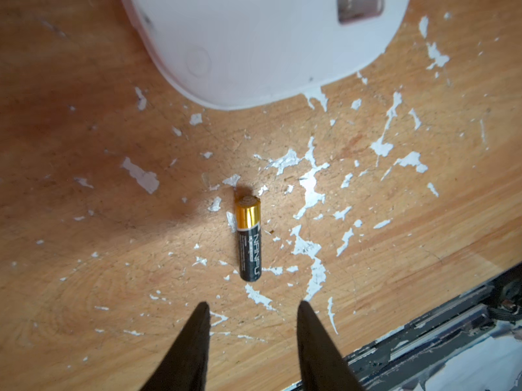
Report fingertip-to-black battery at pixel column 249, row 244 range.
roughly 3.4 cm
